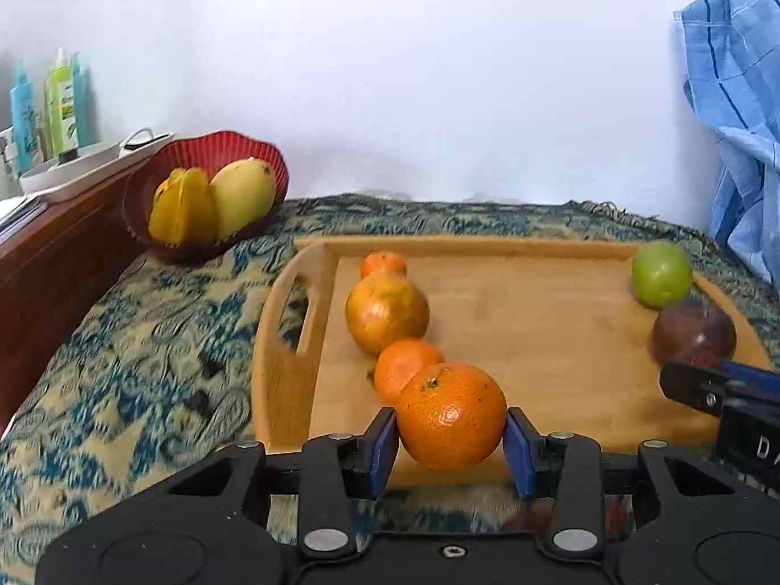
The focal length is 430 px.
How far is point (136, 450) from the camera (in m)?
0.197
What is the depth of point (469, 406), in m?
0.134
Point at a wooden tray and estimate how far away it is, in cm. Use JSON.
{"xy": [548, 316], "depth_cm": 32.8}
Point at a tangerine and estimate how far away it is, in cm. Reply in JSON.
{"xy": [450, 411], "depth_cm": 13.2}
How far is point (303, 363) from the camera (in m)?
0.250
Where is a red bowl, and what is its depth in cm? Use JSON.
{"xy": [213, 151], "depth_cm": 48.7}
